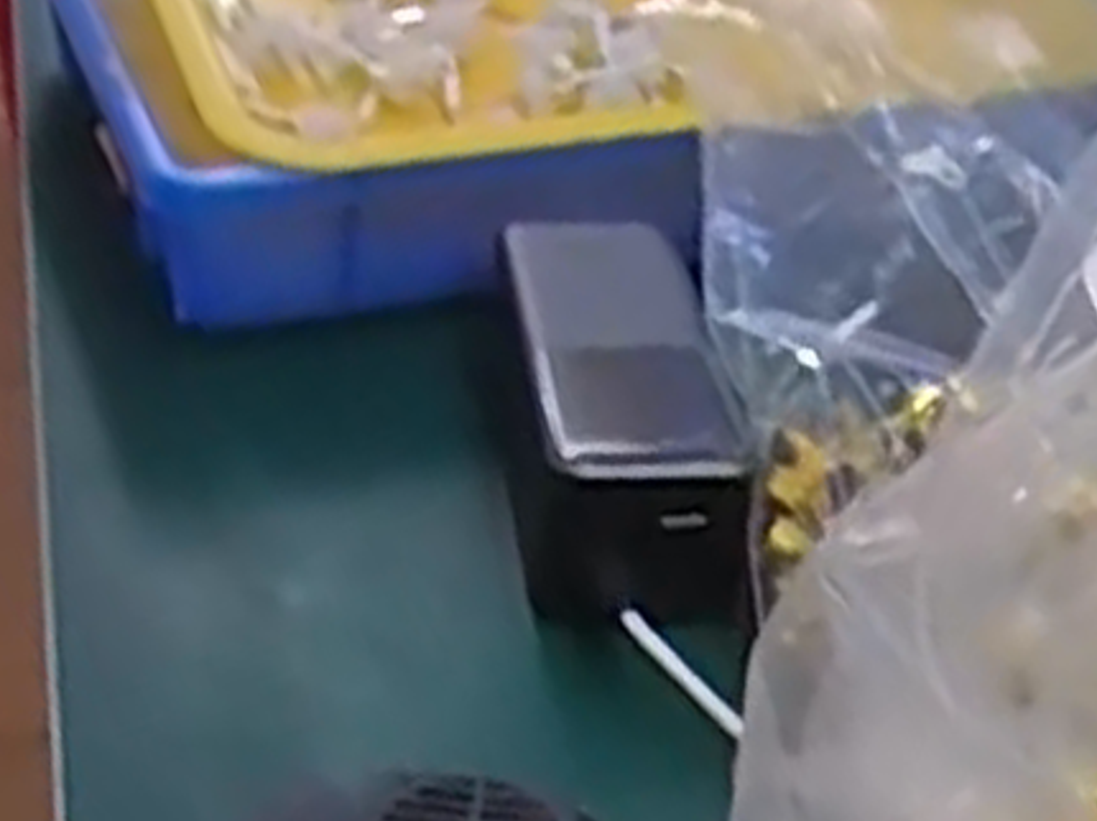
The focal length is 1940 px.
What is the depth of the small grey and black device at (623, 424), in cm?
53.8
